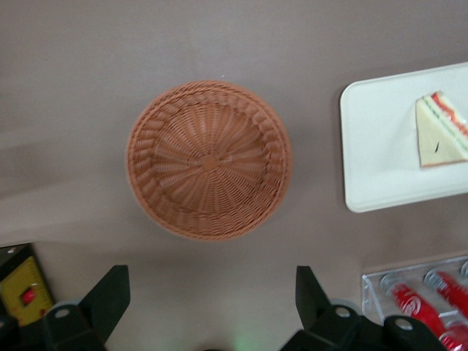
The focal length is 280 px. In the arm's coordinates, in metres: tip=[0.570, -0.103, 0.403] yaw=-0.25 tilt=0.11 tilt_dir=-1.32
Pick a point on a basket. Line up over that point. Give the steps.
Basket: pixel (210, 159)
Where the gripper would land: (216, 153)
Error right in the image ≈ -0.012 m
Error up in the image ≈ -0.012 m
Image right, in the arm's axes = (cos(yaw), sin(yaw)) = (cos(-0.25), sin(-0.25)) = (0.969, -0.247)
Image up, in the arm's axes = (-sin(yaw), cos(yaw)) = (0.247, 0.969)
Move = error right · image right + error up · image up = -0.012 · (0.969, -0.247) + (-0.012) · (0.247, 0.969) = (-0.015, -0.009) m
Target = tip + move = (0.570, -0.103) + (-0.015, -0.009) = (0.555, -0.112) m
Distance to move = √((-0.015)² + (-0.009)²) = 0.017 m
Already lined up (within 0.02 m)? 0.017 < 0.02, so yes
